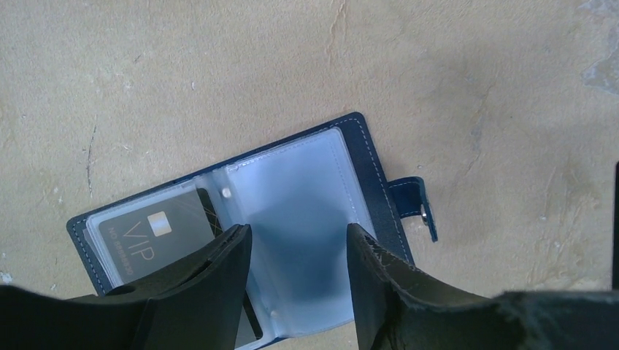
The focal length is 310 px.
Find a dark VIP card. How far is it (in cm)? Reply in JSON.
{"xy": [153, 235], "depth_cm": 15.1}
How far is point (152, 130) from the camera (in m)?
0.16
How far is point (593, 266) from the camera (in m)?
0.18
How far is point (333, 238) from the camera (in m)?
0.16
